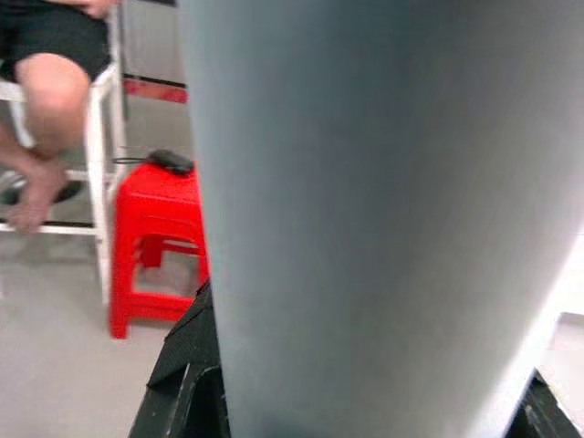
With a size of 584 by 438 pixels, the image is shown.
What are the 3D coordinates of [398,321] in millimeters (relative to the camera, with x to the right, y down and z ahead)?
(14, 15, 51)

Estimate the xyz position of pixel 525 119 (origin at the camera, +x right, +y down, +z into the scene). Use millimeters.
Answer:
(26, -11, 42)

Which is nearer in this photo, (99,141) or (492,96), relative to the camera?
(492,96)

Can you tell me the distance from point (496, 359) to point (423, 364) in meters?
0.01

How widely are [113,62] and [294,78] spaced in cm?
100.2

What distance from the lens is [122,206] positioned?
0.82 m

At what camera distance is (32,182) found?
829 millimetres

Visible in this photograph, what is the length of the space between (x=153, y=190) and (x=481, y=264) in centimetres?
83.8

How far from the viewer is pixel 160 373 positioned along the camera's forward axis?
2.60 inches

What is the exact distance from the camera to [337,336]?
53 millimetres

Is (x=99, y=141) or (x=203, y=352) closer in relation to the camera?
(x=203, y=352)

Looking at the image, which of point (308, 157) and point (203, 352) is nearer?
point (308, 157)

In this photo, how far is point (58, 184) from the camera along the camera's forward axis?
853 mm

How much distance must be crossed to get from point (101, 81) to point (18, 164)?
26.4 cm

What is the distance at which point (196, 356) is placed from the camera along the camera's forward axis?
66mm

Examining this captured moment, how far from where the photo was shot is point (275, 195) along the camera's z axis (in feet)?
0.15

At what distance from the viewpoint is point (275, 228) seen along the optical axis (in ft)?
0.16

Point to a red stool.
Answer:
(156, 247)

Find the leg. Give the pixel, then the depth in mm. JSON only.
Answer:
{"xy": [365, 220], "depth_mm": 46}
